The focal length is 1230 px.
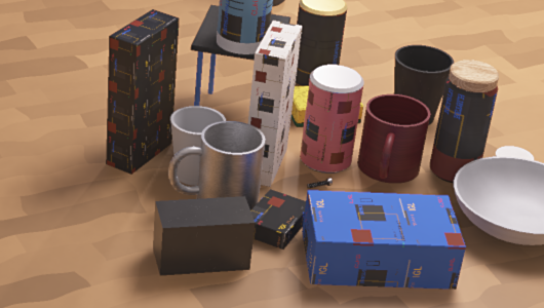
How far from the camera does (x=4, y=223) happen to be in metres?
1.382

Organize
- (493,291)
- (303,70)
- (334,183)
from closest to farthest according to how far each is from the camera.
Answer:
1. (493,291)
2. (334,183)
3. (303,70)

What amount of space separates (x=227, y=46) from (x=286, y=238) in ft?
0.889

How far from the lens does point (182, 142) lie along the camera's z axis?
57.01 inches

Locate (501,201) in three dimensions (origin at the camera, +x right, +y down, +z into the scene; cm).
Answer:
(28.1, 5.9, 151.0)

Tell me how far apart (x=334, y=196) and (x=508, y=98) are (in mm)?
467

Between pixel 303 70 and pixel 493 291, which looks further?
pixel 303 70

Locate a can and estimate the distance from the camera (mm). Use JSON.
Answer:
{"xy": [319, 33], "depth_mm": 1662}

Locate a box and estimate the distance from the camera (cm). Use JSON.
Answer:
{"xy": [277, 219], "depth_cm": 140.1}

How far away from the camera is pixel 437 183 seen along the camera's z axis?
1541mm

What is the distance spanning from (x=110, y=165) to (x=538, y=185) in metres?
0.527

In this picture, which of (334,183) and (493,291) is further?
(334,183)

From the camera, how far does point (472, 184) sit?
4.939ft

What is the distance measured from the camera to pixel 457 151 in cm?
151.3

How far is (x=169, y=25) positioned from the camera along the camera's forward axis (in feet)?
4.760

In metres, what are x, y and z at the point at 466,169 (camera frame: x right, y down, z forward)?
(0.236, 0.019, 1.498)

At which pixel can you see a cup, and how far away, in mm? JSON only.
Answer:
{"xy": [422, 74], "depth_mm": 1600}

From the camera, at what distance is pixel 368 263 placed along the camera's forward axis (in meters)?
1.330

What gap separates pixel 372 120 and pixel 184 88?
30.6 cm

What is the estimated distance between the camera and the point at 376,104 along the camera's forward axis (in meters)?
1.548

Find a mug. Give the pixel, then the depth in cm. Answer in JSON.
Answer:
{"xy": [225, 166], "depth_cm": 138.6}
